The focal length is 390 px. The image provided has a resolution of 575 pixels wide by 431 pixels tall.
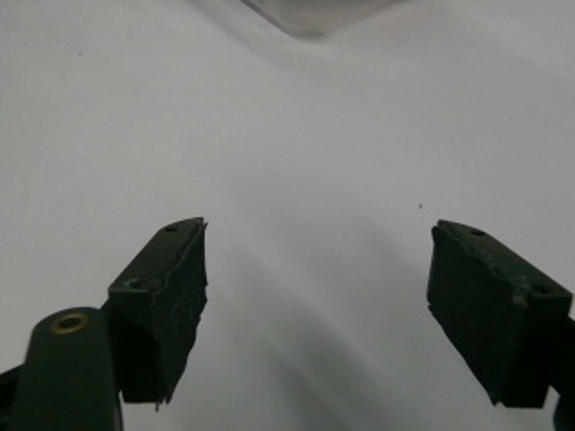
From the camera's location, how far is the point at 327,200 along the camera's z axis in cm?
17.2

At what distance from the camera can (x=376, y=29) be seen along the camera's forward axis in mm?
248

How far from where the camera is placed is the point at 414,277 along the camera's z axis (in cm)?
15.1

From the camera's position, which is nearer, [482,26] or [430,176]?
[430,176]

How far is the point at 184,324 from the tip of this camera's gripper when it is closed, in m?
0.046

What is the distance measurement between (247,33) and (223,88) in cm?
5.5

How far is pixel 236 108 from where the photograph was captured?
0.670ft

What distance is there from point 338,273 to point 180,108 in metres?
0.121

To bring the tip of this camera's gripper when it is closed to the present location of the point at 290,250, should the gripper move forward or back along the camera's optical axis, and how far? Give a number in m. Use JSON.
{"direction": "forward", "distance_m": 0.045}

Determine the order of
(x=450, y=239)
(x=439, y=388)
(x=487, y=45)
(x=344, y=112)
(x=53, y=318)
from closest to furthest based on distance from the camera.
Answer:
(x=53, y=318), (x=450, y=239), (x=439, y=388), (x=344, y=112), (x=487, y=45)

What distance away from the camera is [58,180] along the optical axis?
0.175 meters

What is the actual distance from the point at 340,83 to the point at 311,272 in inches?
4.60

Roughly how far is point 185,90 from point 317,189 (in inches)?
3.79

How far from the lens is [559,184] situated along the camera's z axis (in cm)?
17.9

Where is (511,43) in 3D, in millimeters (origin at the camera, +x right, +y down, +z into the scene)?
(138, -106, 242)

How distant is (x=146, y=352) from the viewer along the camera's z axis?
0.067 metres

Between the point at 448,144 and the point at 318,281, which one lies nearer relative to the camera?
the point at 318,281

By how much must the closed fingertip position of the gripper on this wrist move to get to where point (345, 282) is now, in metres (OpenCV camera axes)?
(0.016, 0.019, 0.037)

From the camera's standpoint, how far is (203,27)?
0.246 m

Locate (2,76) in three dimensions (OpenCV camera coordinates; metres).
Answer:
(-0.162, -0.079, 0.217)

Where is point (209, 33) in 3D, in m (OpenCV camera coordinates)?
(-0.049, -0.114, 0.243)

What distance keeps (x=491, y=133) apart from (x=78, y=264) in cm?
19.9

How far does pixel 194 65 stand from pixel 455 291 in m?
0.194

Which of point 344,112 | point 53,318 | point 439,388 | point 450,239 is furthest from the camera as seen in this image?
point 344,112

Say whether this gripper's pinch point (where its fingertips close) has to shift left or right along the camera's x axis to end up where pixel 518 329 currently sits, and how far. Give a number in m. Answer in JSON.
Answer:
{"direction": "right", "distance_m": 0.033}

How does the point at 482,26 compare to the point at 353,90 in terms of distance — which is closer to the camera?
the point at 353,90

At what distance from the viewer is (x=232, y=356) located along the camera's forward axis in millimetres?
134
